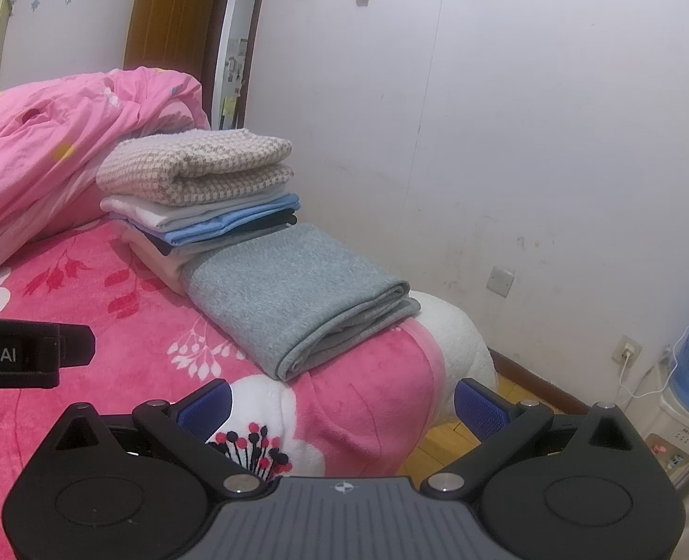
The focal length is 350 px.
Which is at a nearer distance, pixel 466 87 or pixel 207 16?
pixel 466 87

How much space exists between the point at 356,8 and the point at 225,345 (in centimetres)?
164.8

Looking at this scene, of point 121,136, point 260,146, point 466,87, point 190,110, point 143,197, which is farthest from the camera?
point 466,87

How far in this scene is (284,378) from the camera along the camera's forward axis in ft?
1.085

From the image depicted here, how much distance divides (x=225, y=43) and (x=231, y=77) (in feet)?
1.190

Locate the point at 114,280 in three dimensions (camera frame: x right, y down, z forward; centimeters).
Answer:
(-37.7, -0.4, 48.3)

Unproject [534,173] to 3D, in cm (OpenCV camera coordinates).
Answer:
(62.1, -35.7, 98.6)

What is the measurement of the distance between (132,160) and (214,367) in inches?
12.29

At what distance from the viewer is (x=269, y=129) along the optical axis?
187.8cm

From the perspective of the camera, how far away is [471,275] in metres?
1.225

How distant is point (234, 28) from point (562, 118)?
3111 mm

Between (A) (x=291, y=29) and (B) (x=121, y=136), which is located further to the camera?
(A) (x=291, y=29)

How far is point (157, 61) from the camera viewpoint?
75.91 inches

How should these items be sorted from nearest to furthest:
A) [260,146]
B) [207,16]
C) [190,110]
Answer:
[260,146], [190,110], [207,16]

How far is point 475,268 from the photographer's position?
120.9 centimetres

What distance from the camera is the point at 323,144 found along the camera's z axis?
5.256ft

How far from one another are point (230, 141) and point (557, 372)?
3.991ft

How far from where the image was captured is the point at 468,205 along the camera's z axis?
1.178 meters

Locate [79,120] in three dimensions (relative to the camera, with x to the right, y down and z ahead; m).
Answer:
(-0.572, -0.356, 0.534)

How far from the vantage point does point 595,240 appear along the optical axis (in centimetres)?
88.8

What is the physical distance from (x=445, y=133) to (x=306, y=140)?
30.79 inches

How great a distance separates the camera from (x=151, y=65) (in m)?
1.891

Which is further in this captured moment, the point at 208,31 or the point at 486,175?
the point at 208,31
